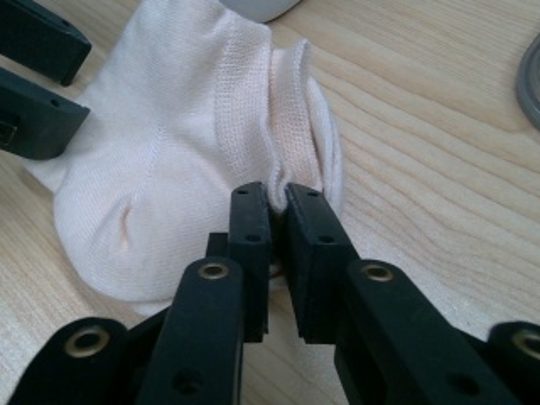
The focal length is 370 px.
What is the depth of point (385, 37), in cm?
16.7
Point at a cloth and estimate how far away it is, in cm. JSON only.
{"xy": [211, 122], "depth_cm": 10.4}
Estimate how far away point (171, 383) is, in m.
0.045
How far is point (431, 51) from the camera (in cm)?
16.3
